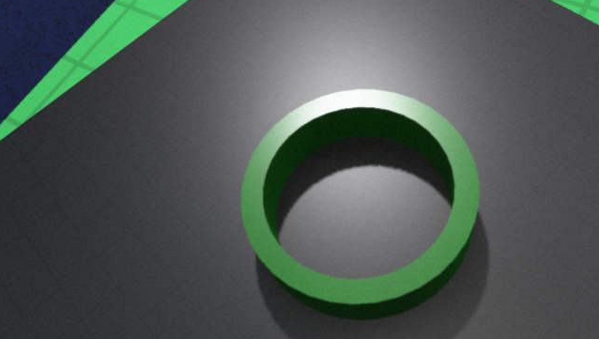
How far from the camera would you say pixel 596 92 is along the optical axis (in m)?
0.24

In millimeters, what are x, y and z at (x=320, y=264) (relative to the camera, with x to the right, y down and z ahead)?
(9, 40, 230)

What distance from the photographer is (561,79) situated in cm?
25.1

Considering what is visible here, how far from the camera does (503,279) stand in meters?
0.21

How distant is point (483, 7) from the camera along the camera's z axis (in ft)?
0.92

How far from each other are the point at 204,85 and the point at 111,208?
0.256 feet

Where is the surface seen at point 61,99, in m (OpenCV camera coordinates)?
(-0.130, -0.038, 0.304)

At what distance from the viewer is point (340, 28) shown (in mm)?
291

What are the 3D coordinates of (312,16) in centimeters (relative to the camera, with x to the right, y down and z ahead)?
(0.7, -8.3, 29.9)

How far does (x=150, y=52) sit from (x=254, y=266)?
14.4 cm

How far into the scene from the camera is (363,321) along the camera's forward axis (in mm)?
215

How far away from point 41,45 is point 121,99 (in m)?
0.29

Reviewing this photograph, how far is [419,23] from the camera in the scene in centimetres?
28.2

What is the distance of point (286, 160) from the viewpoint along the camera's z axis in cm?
24.4

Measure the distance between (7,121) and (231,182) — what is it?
14.1 centimetres

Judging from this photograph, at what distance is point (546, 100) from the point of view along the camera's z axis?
0.25 meters

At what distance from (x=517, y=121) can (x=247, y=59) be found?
0.14 meters
